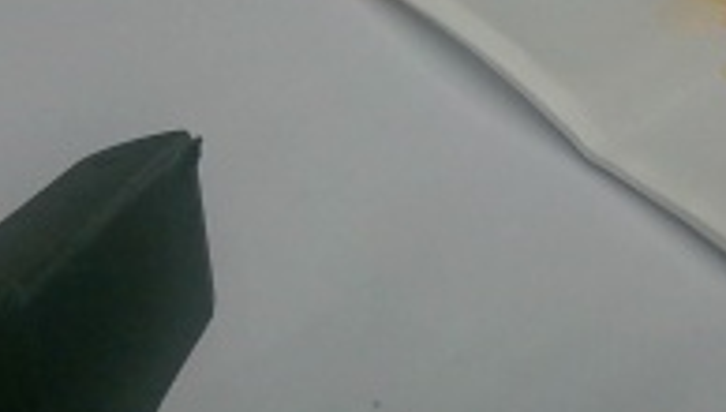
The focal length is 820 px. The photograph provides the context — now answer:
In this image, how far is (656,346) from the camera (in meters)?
0.171

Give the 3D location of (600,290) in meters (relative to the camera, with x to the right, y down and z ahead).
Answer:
(0.055, 0.020, 0.184)

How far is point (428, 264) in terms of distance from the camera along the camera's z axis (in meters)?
0.195

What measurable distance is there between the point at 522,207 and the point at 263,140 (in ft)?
0.245

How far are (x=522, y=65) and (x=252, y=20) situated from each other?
0.296ft

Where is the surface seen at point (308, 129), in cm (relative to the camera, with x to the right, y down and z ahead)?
(-1.4, -2.2, 23.2)

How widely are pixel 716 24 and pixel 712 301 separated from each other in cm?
11.0

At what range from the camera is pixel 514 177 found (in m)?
0.212

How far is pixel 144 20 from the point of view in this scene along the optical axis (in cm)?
27.6

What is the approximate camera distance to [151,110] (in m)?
0.245

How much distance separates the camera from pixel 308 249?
202 millimetres

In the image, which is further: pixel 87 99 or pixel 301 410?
pixel 87 99

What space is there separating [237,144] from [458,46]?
2.92 inches

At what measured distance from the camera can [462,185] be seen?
0.693 feet

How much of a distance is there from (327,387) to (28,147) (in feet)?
0.388

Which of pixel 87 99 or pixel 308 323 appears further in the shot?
pixel 87 99

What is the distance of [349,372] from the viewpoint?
0.177 meters

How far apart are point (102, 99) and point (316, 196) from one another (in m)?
0.079

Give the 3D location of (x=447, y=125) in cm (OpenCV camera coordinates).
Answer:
(2.4, -2.3, 22.8)

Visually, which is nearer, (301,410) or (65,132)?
(301,410)

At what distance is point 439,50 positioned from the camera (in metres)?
0.252
